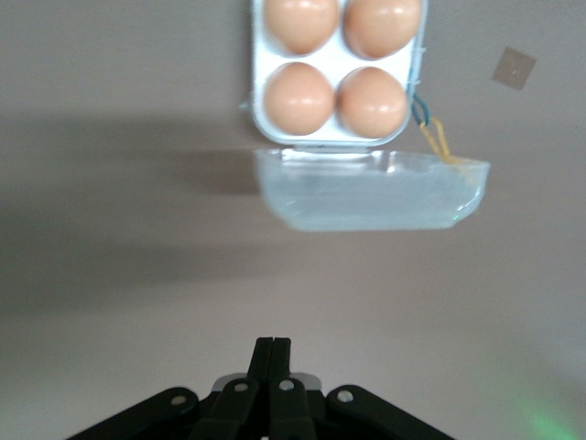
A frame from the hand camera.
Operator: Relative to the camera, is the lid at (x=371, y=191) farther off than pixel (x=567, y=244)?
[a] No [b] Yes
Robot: [a] No
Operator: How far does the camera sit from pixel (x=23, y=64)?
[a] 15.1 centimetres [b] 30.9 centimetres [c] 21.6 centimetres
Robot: [c] 21.6 centimetres
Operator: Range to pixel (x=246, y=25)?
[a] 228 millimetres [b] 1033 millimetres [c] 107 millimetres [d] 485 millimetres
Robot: [a] 228 millimetres
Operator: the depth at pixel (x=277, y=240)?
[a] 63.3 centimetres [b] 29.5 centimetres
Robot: [b] 29.5 centimetres
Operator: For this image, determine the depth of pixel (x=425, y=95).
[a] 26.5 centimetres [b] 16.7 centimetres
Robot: [a] 26.5 centimetres
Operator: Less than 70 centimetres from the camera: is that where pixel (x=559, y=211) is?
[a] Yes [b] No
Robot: [a] Yes
